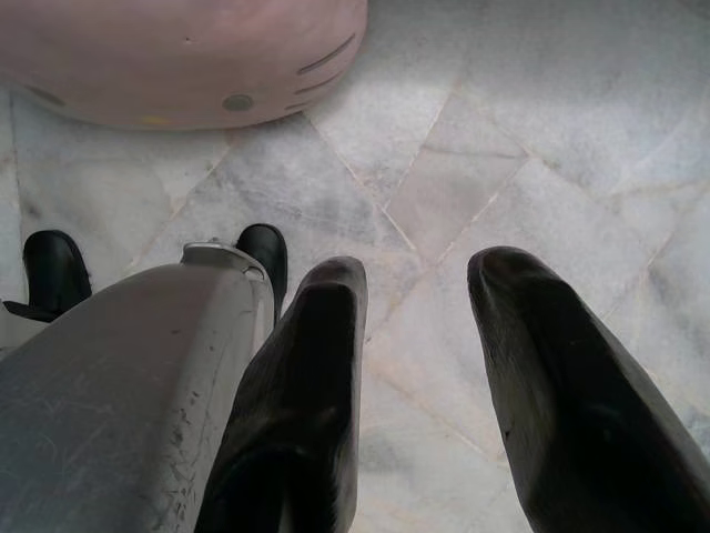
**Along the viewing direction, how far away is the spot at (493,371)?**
3.5 inches

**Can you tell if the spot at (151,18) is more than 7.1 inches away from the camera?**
Yes

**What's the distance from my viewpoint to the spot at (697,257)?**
27.1 inches

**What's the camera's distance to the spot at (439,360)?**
26.0 inches

